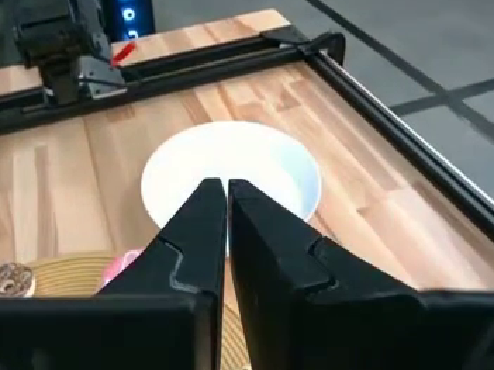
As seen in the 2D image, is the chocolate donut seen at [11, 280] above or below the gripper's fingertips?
Below.
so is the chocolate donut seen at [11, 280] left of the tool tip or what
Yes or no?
Yes.
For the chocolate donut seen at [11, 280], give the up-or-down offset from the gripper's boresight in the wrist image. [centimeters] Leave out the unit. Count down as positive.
23.0
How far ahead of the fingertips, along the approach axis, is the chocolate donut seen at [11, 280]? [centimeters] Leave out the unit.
25.4
